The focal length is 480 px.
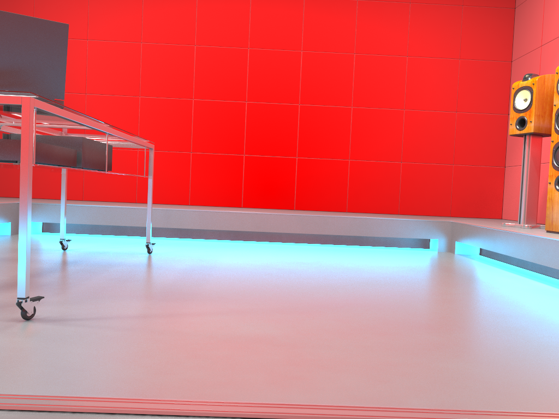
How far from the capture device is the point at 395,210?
463 cm

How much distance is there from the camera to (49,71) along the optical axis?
5.55 ft

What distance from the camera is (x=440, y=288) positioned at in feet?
7.57

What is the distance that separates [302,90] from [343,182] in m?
0.95

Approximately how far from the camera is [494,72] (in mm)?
4597

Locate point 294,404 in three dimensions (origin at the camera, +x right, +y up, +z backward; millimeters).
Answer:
(13, -164, -406)

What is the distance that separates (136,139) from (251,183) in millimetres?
2077

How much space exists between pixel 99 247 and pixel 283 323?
204 cm

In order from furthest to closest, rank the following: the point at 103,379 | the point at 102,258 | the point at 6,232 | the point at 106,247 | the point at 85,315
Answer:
the point at 6,232
the point at 106,247
the point at 102,258
the point at 85,315
the point at 103,379

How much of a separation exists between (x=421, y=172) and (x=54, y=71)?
363 cm

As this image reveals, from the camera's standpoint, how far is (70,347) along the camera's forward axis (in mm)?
1259

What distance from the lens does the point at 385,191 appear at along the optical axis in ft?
15.2

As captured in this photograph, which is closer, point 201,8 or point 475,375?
point 475,375

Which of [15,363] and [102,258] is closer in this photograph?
[15,363]

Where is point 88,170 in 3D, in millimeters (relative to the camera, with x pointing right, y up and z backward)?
(-765, 156, -1941)

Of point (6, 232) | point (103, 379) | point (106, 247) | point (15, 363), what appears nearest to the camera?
point (103, 379)

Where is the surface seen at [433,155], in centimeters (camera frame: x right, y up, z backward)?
(147, 52, -462)

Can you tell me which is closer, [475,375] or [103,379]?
[103,379]

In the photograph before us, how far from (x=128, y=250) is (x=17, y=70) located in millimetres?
1652

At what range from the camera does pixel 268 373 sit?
1.14 metres

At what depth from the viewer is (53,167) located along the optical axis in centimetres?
168

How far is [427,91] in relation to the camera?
4592 mm

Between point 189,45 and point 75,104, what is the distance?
120cm
